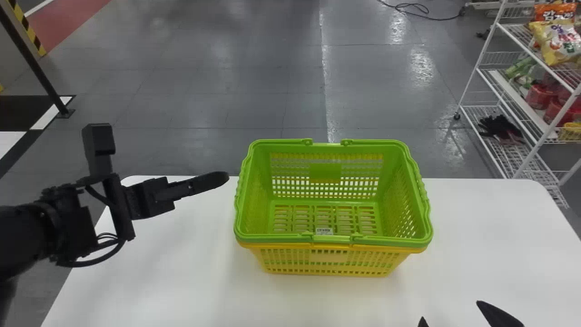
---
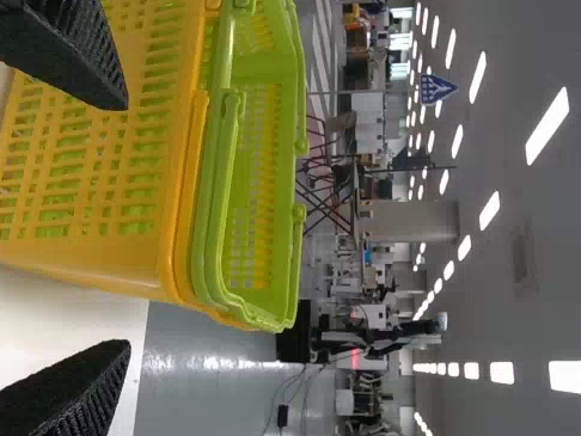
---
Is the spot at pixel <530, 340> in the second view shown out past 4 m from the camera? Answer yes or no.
yes

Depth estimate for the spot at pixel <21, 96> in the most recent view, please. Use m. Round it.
0.4

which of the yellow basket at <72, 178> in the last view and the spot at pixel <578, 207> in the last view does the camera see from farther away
spot at pixel <578, 207> in the last view

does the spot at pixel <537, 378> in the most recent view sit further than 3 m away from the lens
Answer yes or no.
yes

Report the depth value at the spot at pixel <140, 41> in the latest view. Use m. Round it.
0.4

